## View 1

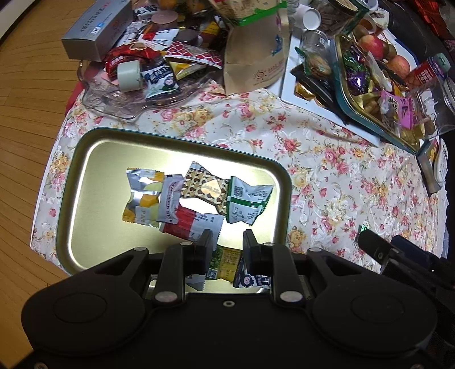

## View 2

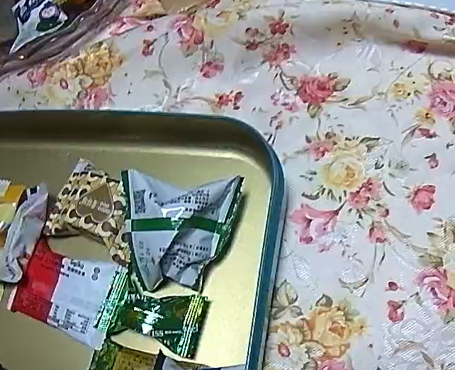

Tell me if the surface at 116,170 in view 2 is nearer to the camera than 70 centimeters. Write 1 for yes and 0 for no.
1

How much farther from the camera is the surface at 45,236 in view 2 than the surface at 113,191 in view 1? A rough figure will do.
6 centimeters.

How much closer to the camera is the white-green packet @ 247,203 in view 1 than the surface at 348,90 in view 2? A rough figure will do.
5 centimeters.

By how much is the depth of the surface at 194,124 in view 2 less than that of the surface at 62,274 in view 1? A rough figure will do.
22 centimeters.

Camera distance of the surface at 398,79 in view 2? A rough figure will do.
31 centimeters.

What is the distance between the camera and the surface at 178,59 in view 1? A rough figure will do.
26 centimeters.

